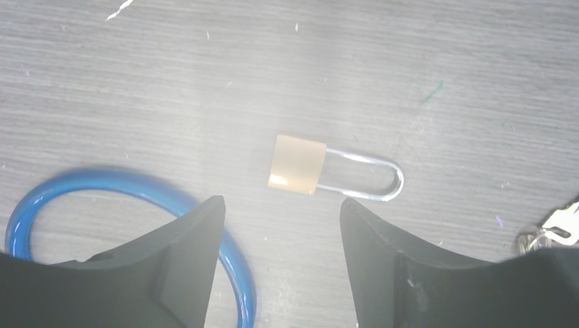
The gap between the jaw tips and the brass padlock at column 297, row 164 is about 22 millimetres.
